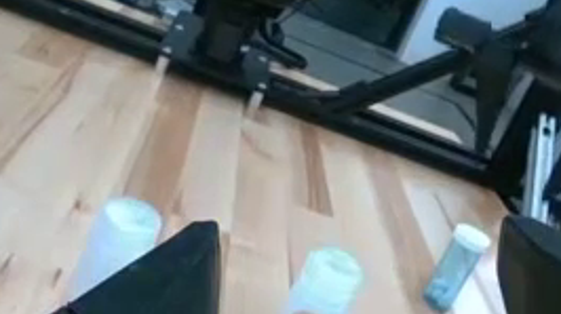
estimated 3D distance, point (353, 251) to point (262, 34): 33 centimetres
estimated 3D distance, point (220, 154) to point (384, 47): 339 centimetres
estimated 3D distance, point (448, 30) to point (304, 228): 19 centimetres
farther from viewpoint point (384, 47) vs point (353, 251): Point (384, 47)
